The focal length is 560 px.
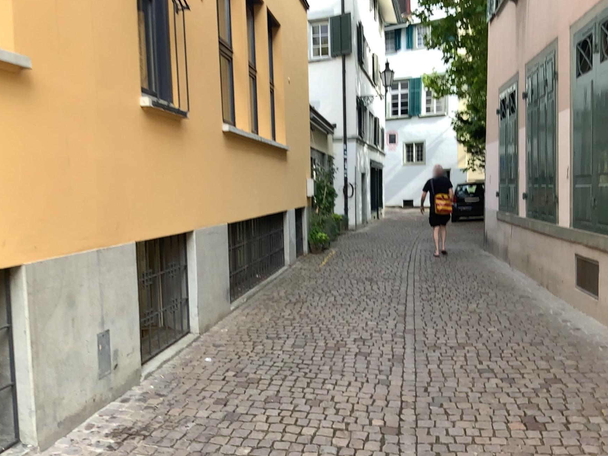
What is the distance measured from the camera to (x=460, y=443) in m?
3.11

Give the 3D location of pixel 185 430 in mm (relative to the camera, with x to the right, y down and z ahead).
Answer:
(-704, 1200, 3316)

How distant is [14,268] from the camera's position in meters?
2.94

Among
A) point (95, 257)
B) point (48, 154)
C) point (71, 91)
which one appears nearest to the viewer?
point (48, 154)

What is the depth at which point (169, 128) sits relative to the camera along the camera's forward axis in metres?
4.74

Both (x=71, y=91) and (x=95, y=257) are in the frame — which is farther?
(x=95, y=257)

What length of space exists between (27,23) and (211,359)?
2.82m

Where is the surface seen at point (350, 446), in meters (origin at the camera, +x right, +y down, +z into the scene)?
(0.26, 1.22, 3.12)

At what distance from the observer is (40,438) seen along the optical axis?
3.08m

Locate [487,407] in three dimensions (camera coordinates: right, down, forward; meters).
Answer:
(1.18, 1.15, 3.58)

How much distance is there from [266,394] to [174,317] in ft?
4.53

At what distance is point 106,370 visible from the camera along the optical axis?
12.1 feet

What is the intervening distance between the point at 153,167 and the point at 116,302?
116cm

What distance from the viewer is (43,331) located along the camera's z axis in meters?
3.13

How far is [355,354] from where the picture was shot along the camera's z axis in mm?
4769

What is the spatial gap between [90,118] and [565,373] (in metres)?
3.75

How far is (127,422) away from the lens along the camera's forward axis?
3411 millimetres

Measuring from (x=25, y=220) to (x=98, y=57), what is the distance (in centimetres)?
128

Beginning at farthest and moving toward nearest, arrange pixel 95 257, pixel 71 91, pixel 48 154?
pixel 95 257, pixel 71 91, pixel 48 154

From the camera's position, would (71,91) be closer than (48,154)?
No

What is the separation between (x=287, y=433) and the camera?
328 centimetres

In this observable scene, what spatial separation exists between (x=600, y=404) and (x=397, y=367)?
145 centimetres

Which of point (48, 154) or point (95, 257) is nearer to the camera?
point (48, 154)
